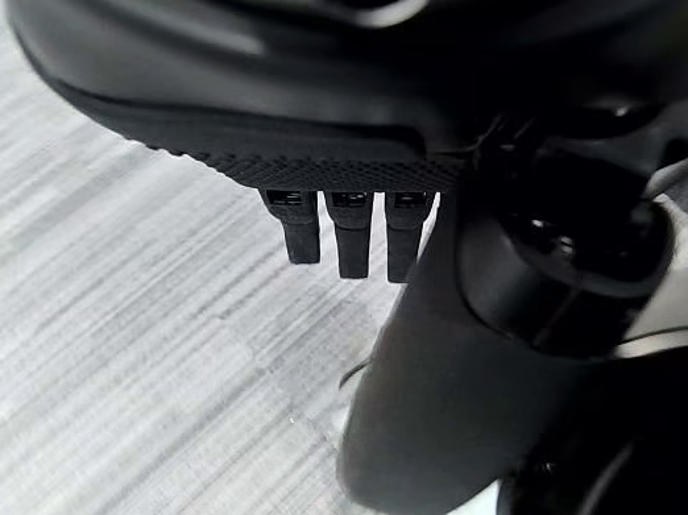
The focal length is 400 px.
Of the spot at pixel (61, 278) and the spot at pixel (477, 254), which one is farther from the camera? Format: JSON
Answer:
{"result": "spot at pixel (61, 278)"}
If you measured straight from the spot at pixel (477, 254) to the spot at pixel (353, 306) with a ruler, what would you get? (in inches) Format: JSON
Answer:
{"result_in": 21.7}
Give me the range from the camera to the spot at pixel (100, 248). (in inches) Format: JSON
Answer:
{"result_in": 25.9}
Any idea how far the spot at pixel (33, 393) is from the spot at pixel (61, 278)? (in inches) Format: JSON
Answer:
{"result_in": 6.4}
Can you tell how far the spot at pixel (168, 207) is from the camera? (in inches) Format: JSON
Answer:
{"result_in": 26.2}
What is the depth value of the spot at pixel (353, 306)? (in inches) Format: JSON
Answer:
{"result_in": 23.7}
